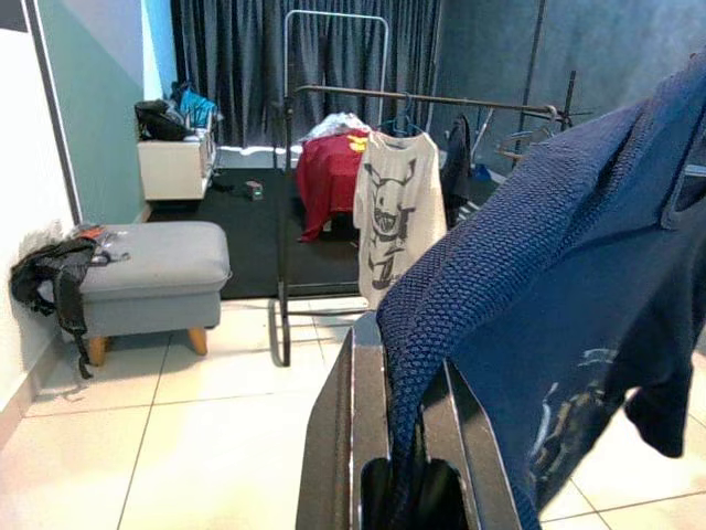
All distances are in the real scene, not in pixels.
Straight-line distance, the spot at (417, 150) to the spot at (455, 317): 54.5 in.
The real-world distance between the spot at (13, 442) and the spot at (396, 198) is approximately 49.1 in.
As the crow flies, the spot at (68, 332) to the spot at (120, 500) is 19.9 in.
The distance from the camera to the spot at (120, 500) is 39.1 in.
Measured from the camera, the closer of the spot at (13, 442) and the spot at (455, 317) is the spot at (455, 317).
